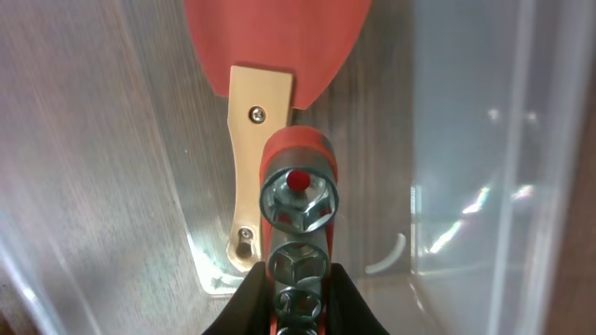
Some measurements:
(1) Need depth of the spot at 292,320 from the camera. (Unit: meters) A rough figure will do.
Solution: 0.07
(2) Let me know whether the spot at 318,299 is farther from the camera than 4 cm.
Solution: Yes
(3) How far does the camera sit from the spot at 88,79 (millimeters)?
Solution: 185
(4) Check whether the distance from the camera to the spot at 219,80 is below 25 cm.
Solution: Yes
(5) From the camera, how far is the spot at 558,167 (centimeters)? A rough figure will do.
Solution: 19
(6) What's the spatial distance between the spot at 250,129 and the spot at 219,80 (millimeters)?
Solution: 31
